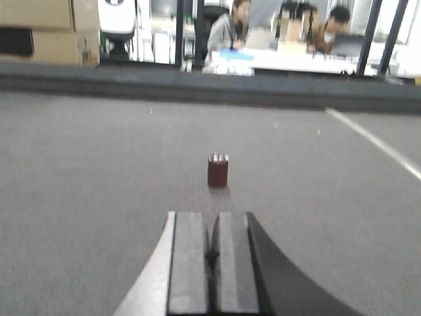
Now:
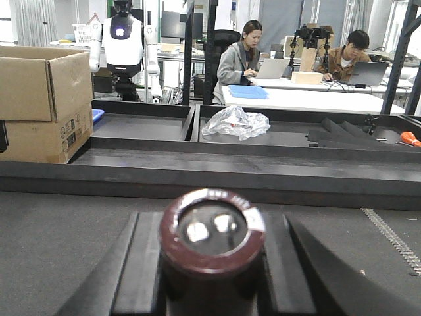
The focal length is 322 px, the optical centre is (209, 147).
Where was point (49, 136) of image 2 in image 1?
[69, 44]
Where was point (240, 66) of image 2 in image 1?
[229, 38]
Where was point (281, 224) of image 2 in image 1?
on the gripper
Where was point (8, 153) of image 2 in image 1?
[34, 58]
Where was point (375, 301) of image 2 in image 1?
on the gripper
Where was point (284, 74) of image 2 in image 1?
[271, 46]
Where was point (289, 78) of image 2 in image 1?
[276, 49]
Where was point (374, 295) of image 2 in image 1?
on the gripper
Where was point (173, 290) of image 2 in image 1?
moved
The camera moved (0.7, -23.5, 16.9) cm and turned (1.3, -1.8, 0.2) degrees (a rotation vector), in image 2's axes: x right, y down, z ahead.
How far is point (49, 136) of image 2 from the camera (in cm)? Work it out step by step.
Match in image 1: (69, 44)
Lens distortion: small
With the camera's turn undone = (69, 44) rotated by (-1.3, 1.8, -0.2) degrees = (81, 54)
Disparity in y = 54 − 136 = -82 px
Pixels from centre = 54 − 147 = -93 px
Depth = (focal length × move down − pixels from centre × move ahead) ÷ disparity = (322 × (-23.5) − (-93) × 16.9) ÷ (-82) = (-7567 − (-1571.7)) ÷ (-82) = -5995.3 ÷ (-82) = 73.1 cm
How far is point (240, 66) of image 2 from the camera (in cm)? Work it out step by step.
Match in image 1: (229, 38)
Lens distortion: small
With the camera's turn undone = (229, 38) rotated by (-1.3, 1.8, -0.2) degrees = (239, 46)
Disparity in y = 46 − 66 = -20 px
Pixels from centre = 46 − 147 = -101 px
Depth = (focal length × move down − pixels from centre × move ahead) ÷ disparity = (322 × (-23.5) − (-101) × 16.9) ÷ (-20) = (-7567 − (-1706.9)) ÷ (-20) = -5860.1 ÷ (-20) = 293.0 cm
